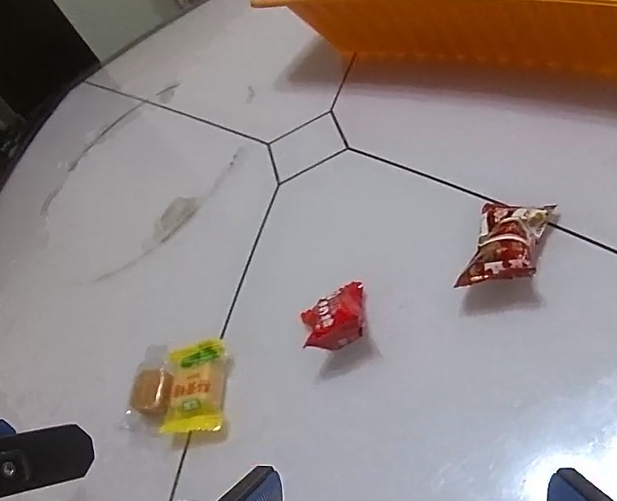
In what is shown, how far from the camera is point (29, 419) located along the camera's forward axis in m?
0.350

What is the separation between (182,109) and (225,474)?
324 millimetres

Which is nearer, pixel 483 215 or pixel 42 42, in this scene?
pixel 483 215

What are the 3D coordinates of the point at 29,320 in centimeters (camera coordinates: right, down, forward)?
(-20.6, 4.4, 41.6)

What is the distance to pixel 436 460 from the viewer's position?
0.712 feet

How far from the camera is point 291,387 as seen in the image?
10.62 inches

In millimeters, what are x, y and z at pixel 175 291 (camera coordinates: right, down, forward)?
(-78, 22, 350)

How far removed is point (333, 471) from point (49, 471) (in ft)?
0.368

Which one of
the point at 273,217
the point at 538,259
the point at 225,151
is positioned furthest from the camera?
the point at 225,151

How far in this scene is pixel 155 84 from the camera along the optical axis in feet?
1.830

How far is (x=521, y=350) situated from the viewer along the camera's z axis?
0.229m

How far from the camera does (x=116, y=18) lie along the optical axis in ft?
4.742

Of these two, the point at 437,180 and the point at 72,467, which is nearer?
the point at 72,467

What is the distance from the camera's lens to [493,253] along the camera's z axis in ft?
0.794

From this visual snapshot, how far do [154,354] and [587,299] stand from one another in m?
0.223

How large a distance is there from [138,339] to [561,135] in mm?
255

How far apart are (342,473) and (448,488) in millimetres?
45

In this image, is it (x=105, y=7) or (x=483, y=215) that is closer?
(x=483, y=215)

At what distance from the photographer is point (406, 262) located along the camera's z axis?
28.3 centimetres

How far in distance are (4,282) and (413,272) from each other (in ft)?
1.189

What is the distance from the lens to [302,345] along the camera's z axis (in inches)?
11.06

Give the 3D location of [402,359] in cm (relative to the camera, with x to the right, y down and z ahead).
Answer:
(3.9, 4.6, 25.1)

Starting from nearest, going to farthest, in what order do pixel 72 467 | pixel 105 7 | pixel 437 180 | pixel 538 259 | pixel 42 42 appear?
pixel 72 467
pixel 538 259
pixel 437 180
pixel 105 7
pixel 42 42
